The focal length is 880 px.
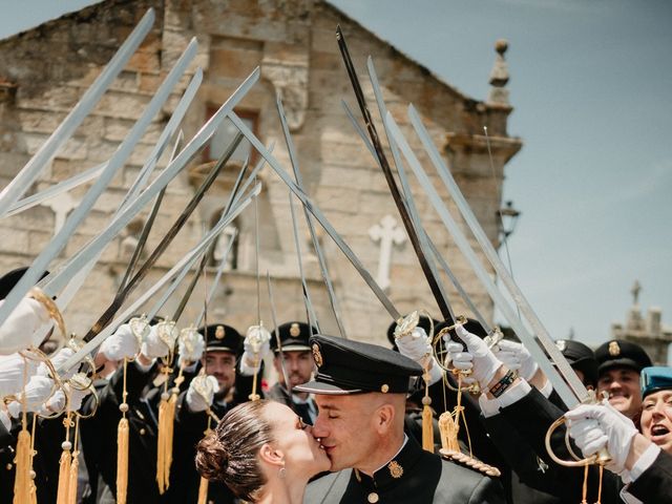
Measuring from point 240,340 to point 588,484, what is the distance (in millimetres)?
4207

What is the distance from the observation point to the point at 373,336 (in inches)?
541

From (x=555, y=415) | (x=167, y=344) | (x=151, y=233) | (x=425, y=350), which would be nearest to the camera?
(x=555, y=415)

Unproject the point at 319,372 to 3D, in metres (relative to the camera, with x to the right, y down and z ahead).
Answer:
(-0.06, 0.46, 3.34)

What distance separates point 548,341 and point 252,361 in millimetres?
3923

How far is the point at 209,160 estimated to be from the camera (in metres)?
13.9

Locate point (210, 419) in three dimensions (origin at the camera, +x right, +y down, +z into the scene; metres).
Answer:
(-0.89, 1.19, 6.24)

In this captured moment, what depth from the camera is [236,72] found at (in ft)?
45.8

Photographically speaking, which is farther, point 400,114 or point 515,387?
point 400,114

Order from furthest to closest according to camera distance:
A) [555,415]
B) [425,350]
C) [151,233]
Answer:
1. [151,233]
2. [425,350]
3. [555,415]

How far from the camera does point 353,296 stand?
1359 cm

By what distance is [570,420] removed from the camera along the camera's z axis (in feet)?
8.99

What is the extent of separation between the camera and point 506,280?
314 cm

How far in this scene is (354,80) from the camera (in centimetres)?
380

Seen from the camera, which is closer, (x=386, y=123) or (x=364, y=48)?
(x=386, y=123)

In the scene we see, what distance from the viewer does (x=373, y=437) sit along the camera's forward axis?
3.23 meters

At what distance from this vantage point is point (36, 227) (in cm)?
1306

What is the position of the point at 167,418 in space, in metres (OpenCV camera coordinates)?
(-1.13, 1.12, 5.91)

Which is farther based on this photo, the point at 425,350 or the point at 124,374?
the point at 124,374

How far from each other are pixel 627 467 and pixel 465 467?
2.53ft

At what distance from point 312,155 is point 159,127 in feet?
7.98

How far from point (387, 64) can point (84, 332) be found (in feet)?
20.8

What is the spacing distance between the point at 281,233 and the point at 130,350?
9.08 meters
